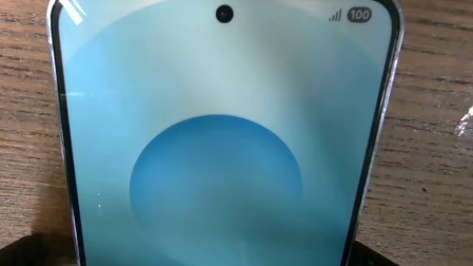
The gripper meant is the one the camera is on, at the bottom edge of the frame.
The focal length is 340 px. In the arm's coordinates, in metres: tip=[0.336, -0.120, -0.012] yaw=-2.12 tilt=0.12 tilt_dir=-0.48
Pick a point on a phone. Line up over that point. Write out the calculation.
Phone: at (222, 77)
Spot straight below the gripper: (190, 256)
Gap right in the picture ≈ 0.006 m
Gap up in the picture ≈ 0.052 m
Picture right, in the arm's axes = (cos(yaw), sin(yaw)) = (cos(-2.12), sin(-2.12)) = (-0.522, -0.853)
Picture up, in the arm's axes = (-sin(yaw), cos(yaw)) = (0.853, -0.522)
Move = gap right · picture right + gap up · picture up = 0.006 · (-0.522, -0.853) + 0.052 · (0.853, -0.522) = (0.041, -0.032) m
New position = tip + move = (0.336, -0.120) + (0.041, -0.032) = (0.377, -0.152) m
Distance to move = √(0.041² + (-0.032)²) = 0.052 m
Already lined up (within 0.02 m)? 0.052 ≥ 0.02, so no
